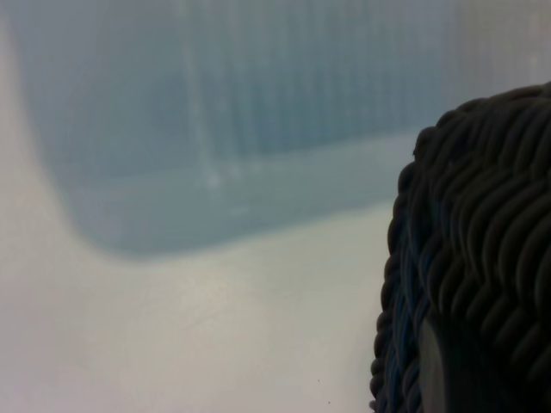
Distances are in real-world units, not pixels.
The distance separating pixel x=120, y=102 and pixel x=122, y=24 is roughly 38 millimeters.
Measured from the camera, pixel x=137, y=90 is 235 millimeters away.
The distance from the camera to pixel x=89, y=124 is 229 millimeters.
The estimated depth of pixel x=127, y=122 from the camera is 238 millimeters.
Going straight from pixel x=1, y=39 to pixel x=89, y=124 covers 52 millimeters.
